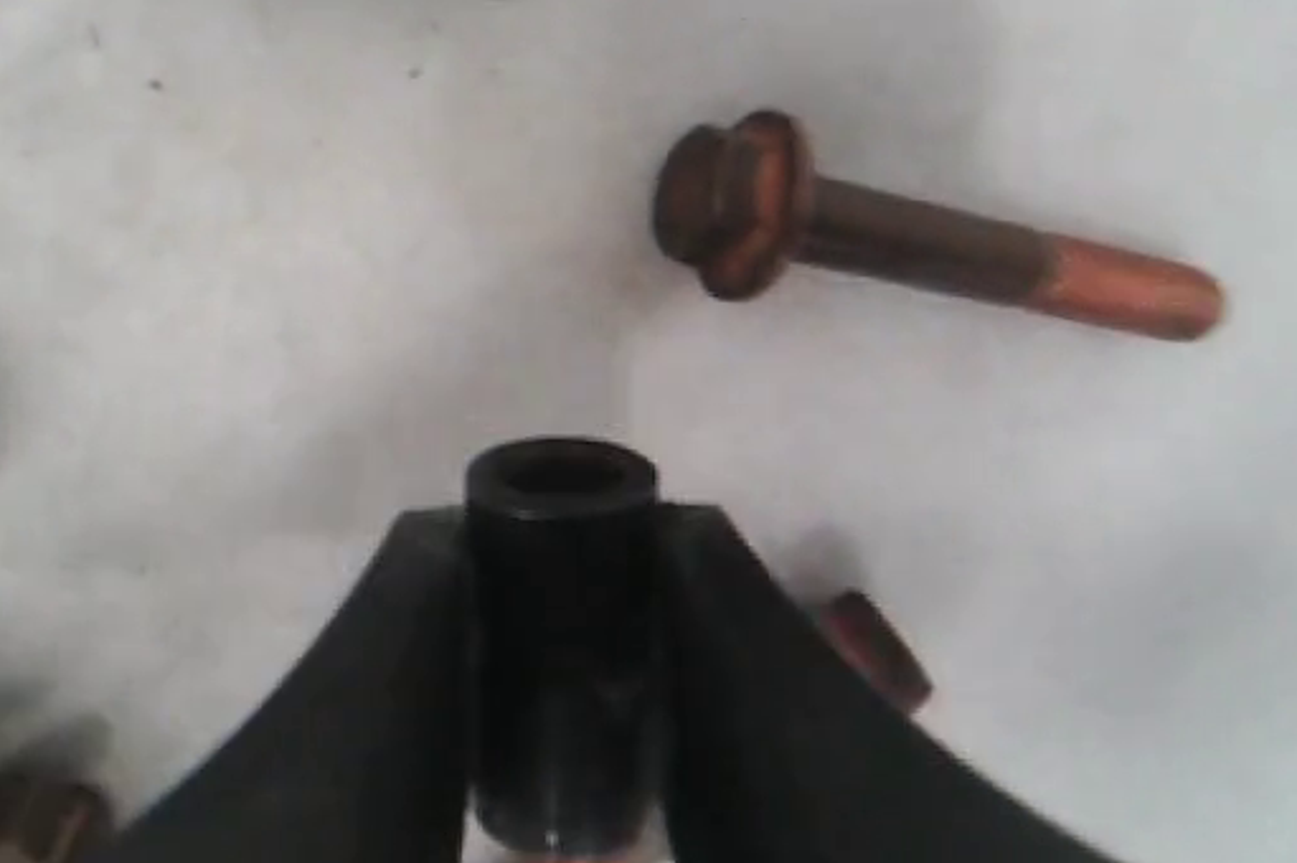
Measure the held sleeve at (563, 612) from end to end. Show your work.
Real size ≈ 3.4 cm
Endpoints: (560, 437), (569, 853)
Size in the image = √((569 − 560)² + (853 − 437)²) = 416 px
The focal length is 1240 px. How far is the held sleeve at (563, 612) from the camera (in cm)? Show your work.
Distance = focal length × real size ÷ size in the image = 1240 × 3.4 ÷ 416 = 10.1 cm
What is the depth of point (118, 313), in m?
0.11
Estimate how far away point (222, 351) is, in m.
0.12
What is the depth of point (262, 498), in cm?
12.0
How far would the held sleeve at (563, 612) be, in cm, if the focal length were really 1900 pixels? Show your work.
Distance = focal length × real size ÷ size in the image = 1900 × 3.4 ÷ 416 = 15.5 cm
